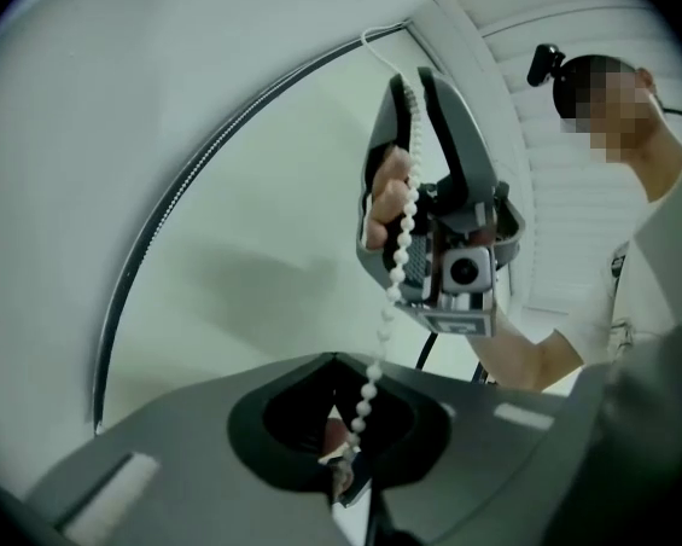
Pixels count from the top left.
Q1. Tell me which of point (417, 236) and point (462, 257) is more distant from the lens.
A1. point (417, 236)

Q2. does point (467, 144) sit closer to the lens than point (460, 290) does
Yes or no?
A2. yes

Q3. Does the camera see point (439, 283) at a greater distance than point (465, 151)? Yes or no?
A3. yes

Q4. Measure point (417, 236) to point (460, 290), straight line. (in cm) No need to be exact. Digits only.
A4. 5

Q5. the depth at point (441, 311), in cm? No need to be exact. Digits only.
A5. 11

